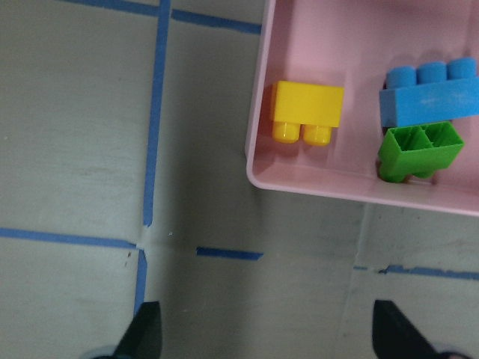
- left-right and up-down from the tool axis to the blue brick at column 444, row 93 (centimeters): right by 18.4, up by 12.2
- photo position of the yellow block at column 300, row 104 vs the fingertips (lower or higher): higher
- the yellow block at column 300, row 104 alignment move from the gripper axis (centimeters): right by 4.2, up by 11.0
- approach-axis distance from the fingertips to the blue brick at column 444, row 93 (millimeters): 194
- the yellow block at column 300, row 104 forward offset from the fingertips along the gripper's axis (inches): 7.1
